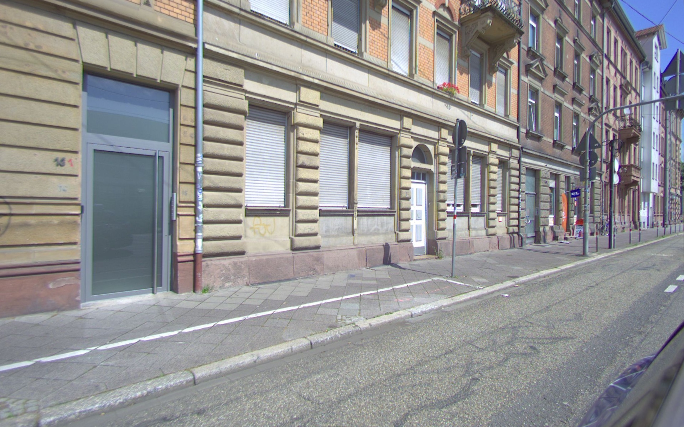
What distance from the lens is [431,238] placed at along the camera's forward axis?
1097cm

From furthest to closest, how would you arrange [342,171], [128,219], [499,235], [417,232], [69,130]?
[499,235]
[417,232]
[342,171]
[128,219]
[69,130]

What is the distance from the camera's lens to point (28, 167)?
4653mm

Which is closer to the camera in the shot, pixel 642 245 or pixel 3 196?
pixel 3 196

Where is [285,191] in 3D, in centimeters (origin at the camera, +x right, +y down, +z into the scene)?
(-111, -36, 756)

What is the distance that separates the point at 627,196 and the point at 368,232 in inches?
1153

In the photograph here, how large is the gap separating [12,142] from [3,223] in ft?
3.32

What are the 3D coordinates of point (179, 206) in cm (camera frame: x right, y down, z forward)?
(-265, -4, 592)

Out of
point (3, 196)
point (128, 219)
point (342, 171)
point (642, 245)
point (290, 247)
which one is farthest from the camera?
point (642, 245)

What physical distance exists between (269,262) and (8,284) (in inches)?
147

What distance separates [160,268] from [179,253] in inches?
17.2

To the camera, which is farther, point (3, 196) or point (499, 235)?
point (499, 235)

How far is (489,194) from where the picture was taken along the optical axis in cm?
1303

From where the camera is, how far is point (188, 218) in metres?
6.01

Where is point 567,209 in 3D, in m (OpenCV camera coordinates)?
(12.57, -0.02, 19.31)

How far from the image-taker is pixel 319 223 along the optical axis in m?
7.80

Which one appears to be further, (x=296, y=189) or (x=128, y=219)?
(x=296, y=189)

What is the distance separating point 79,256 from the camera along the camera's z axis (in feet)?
16.4

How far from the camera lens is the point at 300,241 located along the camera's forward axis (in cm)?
742

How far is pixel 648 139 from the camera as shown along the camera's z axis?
1280 inches

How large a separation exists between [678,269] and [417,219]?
706cm

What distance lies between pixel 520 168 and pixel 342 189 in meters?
9.72

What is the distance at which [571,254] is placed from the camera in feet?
39.2
